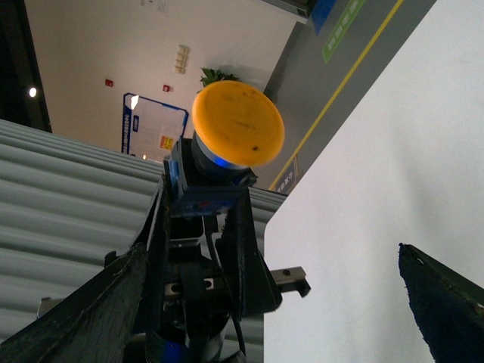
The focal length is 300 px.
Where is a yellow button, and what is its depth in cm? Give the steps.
Position in the image: (237, 121)
Opposite edges: (203, 88), (273, 158)
Size in pixels = √((273 - 203)² + (158 - 88)²) = 99 px
True size ≈ 3.6 cm
Distance = focal length × true size / size in pixels = 300 × 3.6 / 99 = 10.9 cm
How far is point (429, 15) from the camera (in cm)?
41.3
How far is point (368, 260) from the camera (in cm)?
41.1
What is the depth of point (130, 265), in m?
0.086
